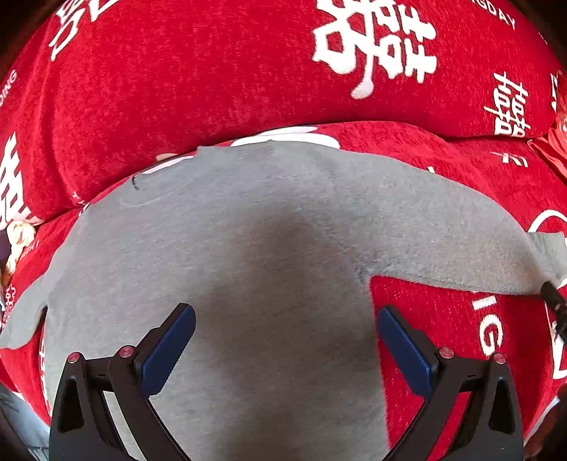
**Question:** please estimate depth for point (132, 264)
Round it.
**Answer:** ~18 cm.

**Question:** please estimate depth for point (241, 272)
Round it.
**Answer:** ~16 cm.

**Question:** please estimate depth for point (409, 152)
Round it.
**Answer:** ~23 cm.

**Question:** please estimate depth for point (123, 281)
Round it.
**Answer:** ~17 cm.

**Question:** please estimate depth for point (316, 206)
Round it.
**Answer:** ~18 cm.

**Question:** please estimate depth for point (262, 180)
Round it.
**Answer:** ~21 cm.

